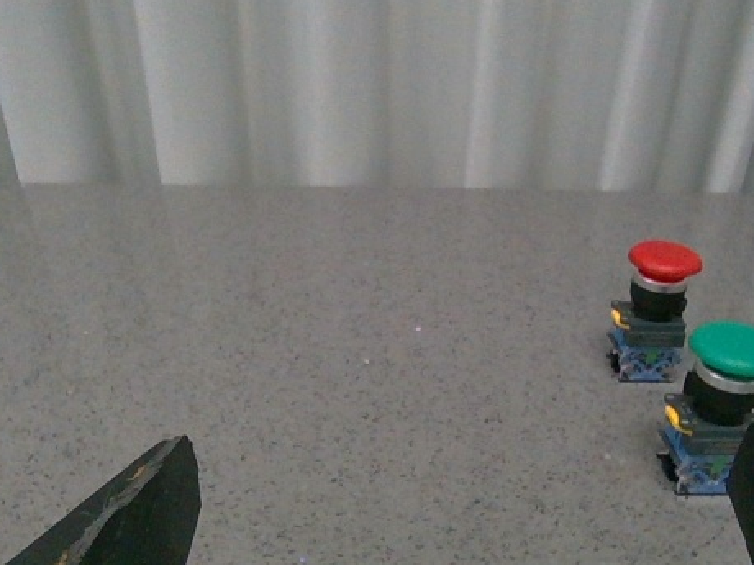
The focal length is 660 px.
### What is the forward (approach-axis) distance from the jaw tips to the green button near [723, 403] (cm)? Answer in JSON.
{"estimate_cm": 14.4}

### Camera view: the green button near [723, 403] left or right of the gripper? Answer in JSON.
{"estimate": "right"}

